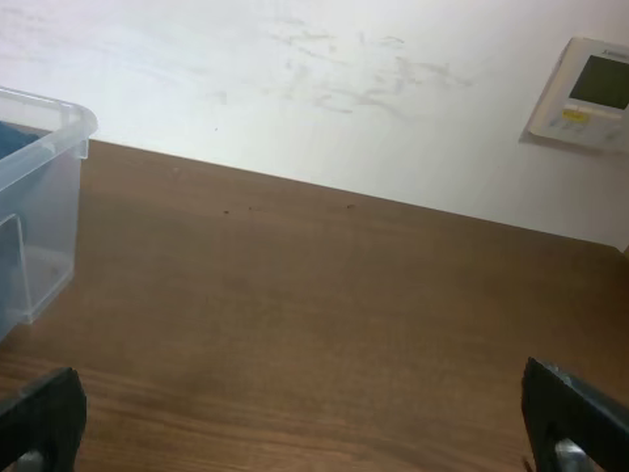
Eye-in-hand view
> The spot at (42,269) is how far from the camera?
11.6 inches
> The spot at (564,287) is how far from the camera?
21.7 inches
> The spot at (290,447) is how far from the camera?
10.7 inches
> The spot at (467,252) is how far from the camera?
22.5 inches
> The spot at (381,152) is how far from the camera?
24.5 inches
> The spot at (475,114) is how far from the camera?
23.7 inches
